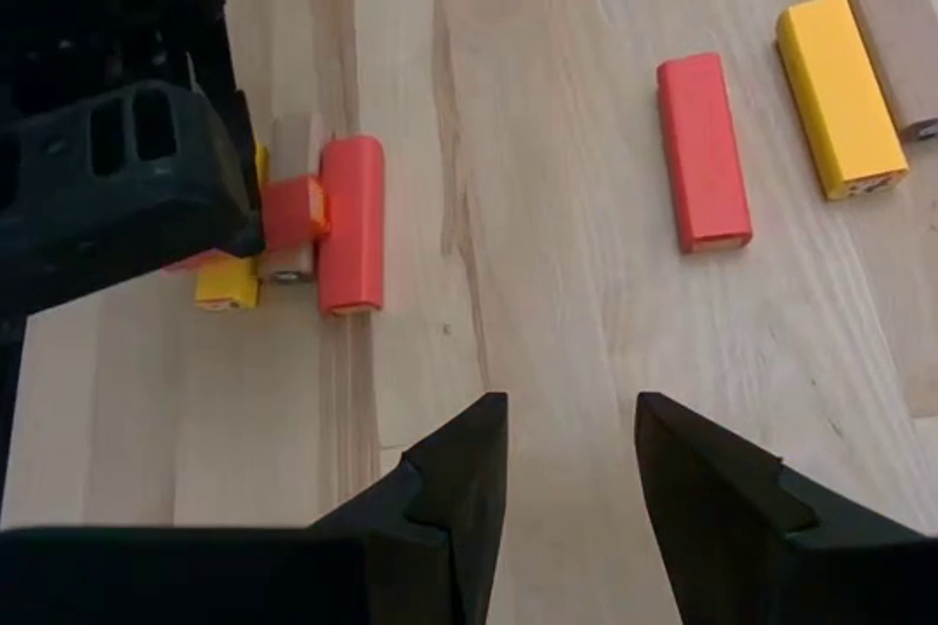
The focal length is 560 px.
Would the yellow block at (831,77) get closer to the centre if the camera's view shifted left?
no
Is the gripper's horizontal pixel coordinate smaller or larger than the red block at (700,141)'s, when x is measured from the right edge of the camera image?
larger
